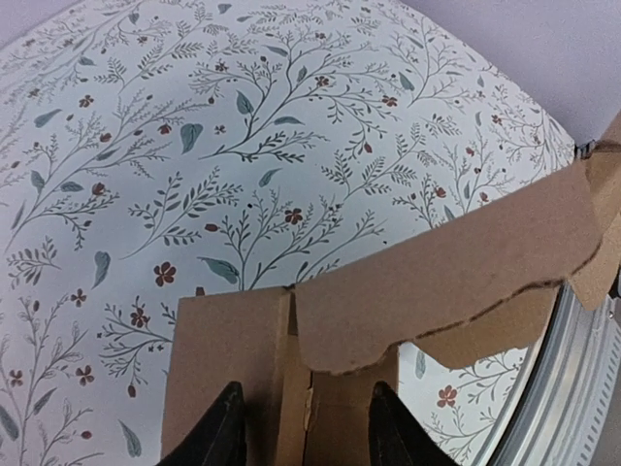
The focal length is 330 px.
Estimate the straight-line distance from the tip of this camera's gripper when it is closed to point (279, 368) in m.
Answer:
0.01

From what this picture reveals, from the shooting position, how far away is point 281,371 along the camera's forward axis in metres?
0.09

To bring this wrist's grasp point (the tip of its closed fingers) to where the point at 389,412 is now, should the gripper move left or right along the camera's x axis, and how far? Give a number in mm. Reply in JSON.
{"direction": "right", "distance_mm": 21}

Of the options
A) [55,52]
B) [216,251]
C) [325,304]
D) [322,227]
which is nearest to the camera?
[325,304]

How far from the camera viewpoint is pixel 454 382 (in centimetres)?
22.2

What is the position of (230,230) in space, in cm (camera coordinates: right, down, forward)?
(-5.7, 0.2, 23.8)

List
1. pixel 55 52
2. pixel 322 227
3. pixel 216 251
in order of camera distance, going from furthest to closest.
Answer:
pixel 55 52, pixel 322 227, pixel 216 251

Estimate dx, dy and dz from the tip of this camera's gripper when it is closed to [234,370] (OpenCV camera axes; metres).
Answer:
(-0.025, -0.005, 0.010)

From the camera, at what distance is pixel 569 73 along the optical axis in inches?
15.31

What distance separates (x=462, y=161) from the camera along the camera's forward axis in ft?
1.04

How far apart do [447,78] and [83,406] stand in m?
0.51

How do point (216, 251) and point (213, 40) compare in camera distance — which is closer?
point (216, 251)

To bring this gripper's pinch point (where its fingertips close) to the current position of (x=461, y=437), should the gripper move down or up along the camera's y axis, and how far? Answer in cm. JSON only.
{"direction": "down", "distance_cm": 11.0}

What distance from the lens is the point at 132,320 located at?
0.20m

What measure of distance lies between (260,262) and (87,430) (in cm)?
17.5

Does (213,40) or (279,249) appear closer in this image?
(279,249)

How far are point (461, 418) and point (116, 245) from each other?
293 mm

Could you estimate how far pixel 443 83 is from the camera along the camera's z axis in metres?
0.37

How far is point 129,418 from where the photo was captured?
6.69 inches

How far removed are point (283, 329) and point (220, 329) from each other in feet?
0.09

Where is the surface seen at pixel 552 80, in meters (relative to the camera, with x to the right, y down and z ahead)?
(0.417, -0.252, 0.418)

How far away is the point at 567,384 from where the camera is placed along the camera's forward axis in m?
0.24

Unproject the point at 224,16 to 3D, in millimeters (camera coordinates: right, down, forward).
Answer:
(-104, -266, 348)

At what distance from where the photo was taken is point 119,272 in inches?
8.18

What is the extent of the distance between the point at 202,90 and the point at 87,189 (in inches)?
5.55

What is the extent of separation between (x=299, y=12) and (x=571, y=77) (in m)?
0.45

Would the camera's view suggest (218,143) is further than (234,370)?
Yes
